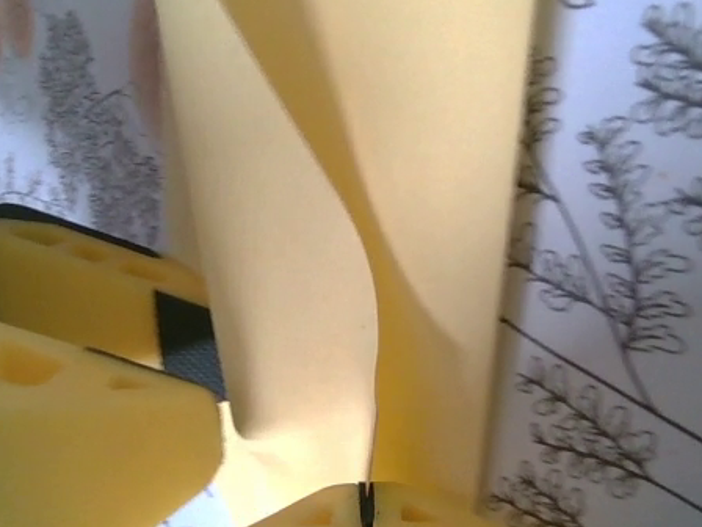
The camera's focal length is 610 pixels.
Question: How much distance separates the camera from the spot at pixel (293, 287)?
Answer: That's 104 mm.

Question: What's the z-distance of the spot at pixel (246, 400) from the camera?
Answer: Estimated at 119 mm.

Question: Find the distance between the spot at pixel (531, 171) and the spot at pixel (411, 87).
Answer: approx 20 mm

